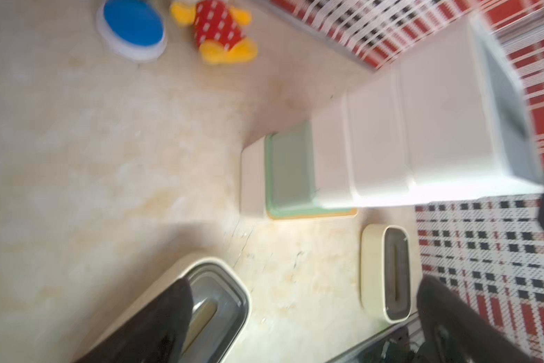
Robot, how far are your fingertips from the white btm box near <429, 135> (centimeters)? 14.4 centimeters.
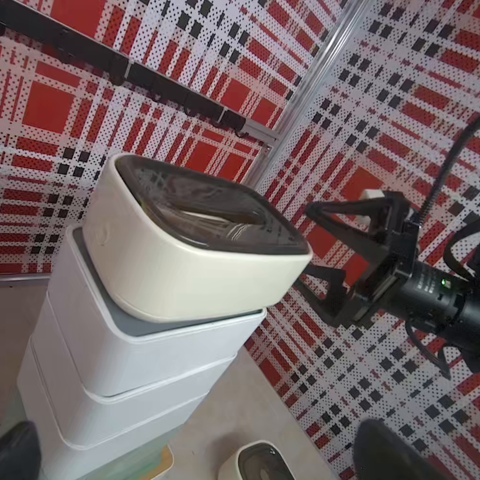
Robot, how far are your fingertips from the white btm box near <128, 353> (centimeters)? 13.2 centimeters.
